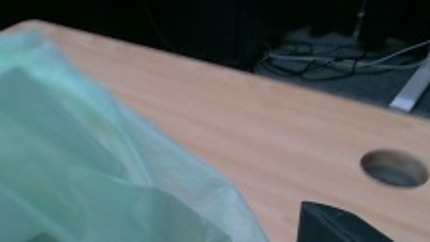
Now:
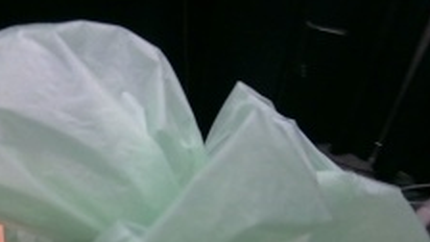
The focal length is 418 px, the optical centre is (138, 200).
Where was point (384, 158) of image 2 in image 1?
[369, 28]
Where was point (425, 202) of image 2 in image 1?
[422, 62]
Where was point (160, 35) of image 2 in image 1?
out of view
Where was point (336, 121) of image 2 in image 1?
out of view
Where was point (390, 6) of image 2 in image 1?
out of view
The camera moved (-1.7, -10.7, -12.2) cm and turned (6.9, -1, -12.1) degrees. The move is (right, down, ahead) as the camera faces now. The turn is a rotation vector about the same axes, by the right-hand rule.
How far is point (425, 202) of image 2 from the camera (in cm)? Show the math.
Same point in image 1: (422, 62)
Lens distortion: small
With the camera's turn undone = (422, 62) rotated by (-6.9, 1, 12.1) degrees = (443, 176)
Parallax in y = 176 - 202 = -26 px
Pixels from centre = 176 - 200 = -24 px
Depth = (focal length · move down - pixels from centre · move ahead) / parallax = (418 · (-10.7) - (-24) · (-12.2)) / (-26) = (-4472.6 - 292.8) / (-26) = -4765.4 / (-26) = 183.3 cm
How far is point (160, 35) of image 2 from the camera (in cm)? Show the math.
Same point in image 1: out of view, so can't triangulate
Depth by eye ≈ 146.0 cm
